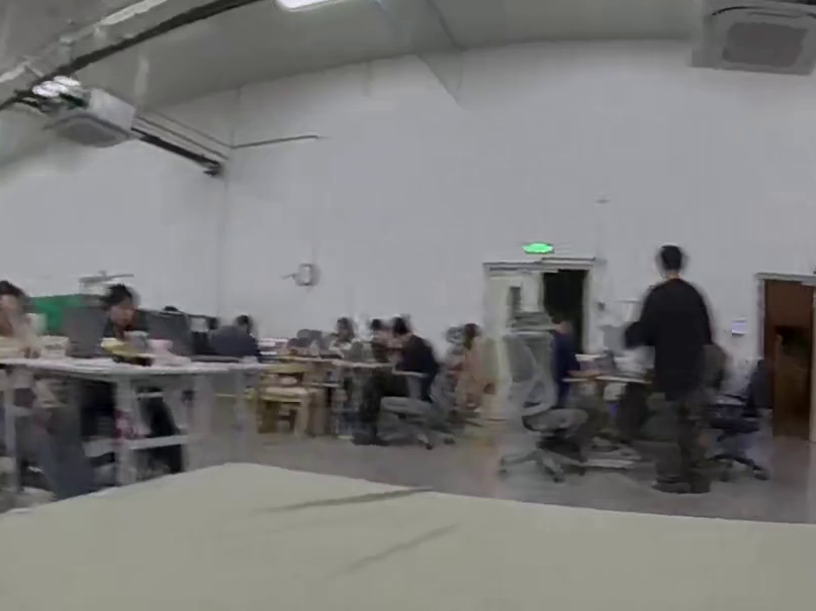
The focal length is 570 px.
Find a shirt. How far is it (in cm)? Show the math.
Pixel: (671, 323)
Edge pixels: (648, 292), (703, 379)
Size in the image = √((703 - 648)² + (379 - 292)²) = 103 px
Real size ≈ 68.2 cm
Distance from the camera = focal length · real size / size in the image = 570 · 68.2 / 103 = 377.4 cm
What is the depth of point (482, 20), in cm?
681.6
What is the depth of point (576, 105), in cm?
714.1
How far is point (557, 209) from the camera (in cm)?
726.4
